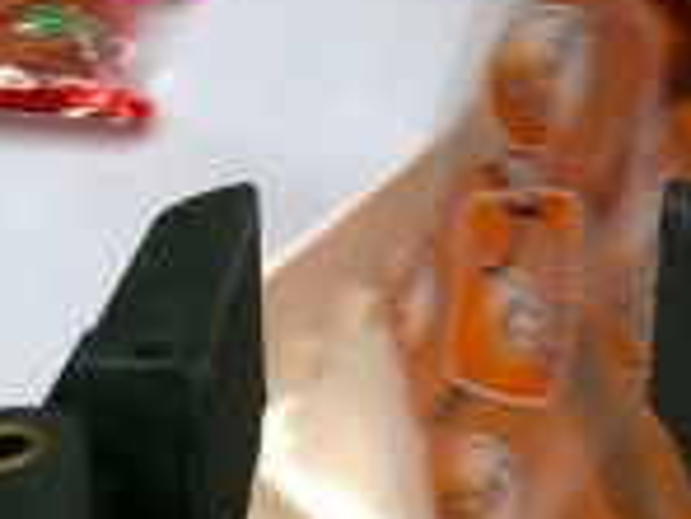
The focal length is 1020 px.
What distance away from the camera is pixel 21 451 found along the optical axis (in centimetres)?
7.1

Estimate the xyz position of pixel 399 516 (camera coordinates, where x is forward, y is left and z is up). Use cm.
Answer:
(28.7, -1.5, -7.1)

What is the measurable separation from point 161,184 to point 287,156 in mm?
48

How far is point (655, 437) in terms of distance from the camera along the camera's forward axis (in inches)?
7.51

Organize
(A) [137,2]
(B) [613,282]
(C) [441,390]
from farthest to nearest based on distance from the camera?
(A) [137,2]
(C) [441,390]
(B) [613,282]

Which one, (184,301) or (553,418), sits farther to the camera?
(553,418)

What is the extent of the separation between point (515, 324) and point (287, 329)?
81 millimetres

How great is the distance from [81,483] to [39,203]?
30.9cm

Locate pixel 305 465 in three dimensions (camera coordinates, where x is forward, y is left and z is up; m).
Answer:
(0.296, 0.011, -0.059)

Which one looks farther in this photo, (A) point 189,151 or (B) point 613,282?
(A) point 189,151

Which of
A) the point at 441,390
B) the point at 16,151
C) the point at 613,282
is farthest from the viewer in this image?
the point at 16,151

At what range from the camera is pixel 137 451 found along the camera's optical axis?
0.074 m

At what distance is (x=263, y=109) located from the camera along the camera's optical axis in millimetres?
399

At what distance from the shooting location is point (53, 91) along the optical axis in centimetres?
38.0

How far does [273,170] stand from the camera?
0.378 meters

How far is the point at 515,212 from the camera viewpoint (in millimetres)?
244

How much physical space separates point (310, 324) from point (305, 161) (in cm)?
9.4

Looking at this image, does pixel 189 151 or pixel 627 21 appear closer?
pixel 627 21

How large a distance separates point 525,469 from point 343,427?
0.284 feet

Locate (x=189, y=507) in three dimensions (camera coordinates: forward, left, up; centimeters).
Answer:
(7.5, 1.1, -1.8)

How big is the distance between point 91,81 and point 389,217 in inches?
5.67

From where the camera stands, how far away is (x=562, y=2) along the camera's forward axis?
0.770 ft

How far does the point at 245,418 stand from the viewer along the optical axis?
0.297ft
